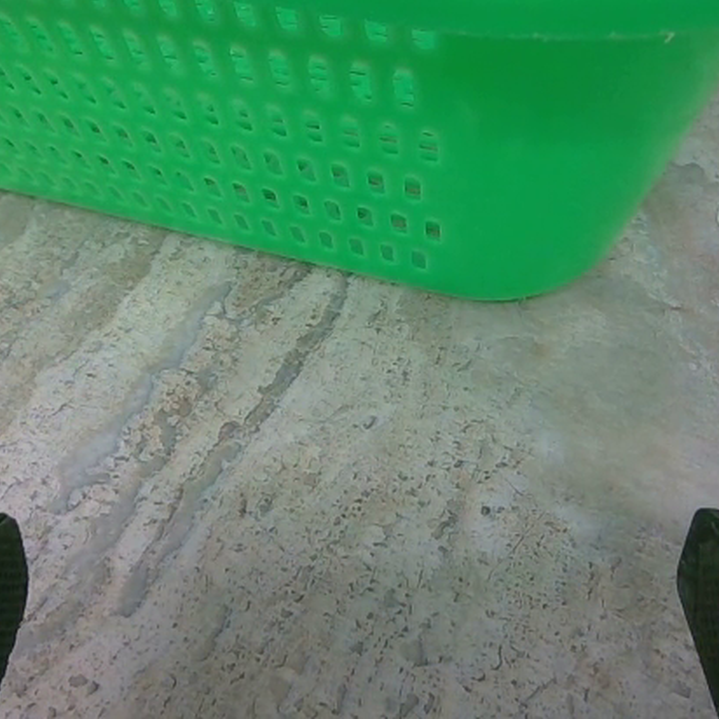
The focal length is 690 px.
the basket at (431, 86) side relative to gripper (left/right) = right
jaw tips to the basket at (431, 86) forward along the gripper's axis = 3.8 centimeters
